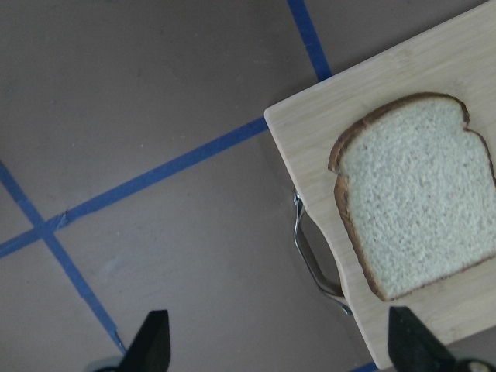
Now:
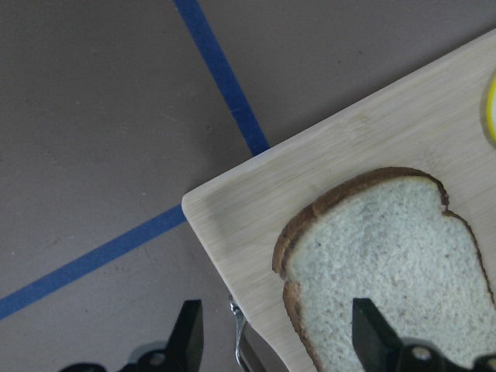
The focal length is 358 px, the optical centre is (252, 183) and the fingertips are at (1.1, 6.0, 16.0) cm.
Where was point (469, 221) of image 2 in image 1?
[485, 138]
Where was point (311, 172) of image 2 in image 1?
[364, 93]
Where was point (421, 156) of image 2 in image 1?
[451, 85]
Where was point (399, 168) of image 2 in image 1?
[432, 93]
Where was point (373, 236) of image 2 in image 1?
[407, 144]
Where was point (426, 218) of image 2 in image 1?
[450, 133]
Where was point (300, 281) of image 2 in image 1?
[349, 175]
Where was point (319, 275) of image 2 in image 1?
[364, 172]
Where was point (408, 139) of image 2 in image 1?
[441, 71]
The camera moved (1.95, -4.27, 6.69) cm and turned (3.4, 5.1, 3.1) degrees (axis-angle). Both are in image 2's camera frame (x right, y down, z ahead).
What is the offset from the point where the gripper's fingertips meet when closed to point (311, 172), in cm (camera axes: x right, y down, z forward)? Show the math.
Same point in image 1: (364, 93)
Lens distortion: small
With the camera's turn undone = (364, 93) rotated by (-3.4, -5.1, -3.1) degrees = (324, 112)
Shift in y = 112 - 172 = -60 px
Pixels from centre = 112 - 183 = -71 px
Depth = (focal length · move down - pixels from centre · move ahead) / shift = (358 · (-4.27) - (-71) · 6.69) / (-60) = (-1528.66 - (-474.99)) / (-60) = -1053.67 / (-60) = 17.6 cm
Right of the camera = (x - centre x) · depth / focal length = (311 - 252) · 17.6 / 358 = 2.9 cm
Down from the camera = (y - centre y) · depth / focal length = (172 - 183) · 17.6 / 358 = -0.5 cm
Offset = (right, down, depth) - fingertips = (2.9, -0.5, 17.6) - (1.1, 6.0, 16.0) = (1.8, -6.5, 1.6) cm
Would closing now pinch that exact spot? no
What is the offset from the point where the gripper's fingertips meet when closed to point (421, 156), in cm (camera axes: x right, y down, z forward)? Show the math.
Same point in image 1: (451, 85)
Lens distortion: small
With the camera's turn undone = (451, 85) rotated by (-3.4, -5.1, -3.1) degrees = (404, 102)
Shift in y = 102 - 156 = -54 px
Pixels from centre = 102 - 183 = -81 px
Depth = (focal length · move down - pixels from centre · move ahead) / shift = (358 · (-4.27) - (-81) · 6.69) / (-54) = (-1528.66 - (-541.89)) / (-54) = -986.77 / (-54) = 18.3 cm
Right of the camera = (x - centre x) · depth / focal length = (421 - 252) · 18.3 / 358 = 8.6 cm
Down from the camera = (y - centre y) · depth / focal length = (156 - 183) · 18.3 / 358 = -1.4 cm
Offset = (right, down, depth) - fingertips = (8.6, -1.4, 18.3) - (1.1, 6.0, 16.0) = (7.5, -7.4, 2.3) cm
Would closing now pinch that exact spot? no
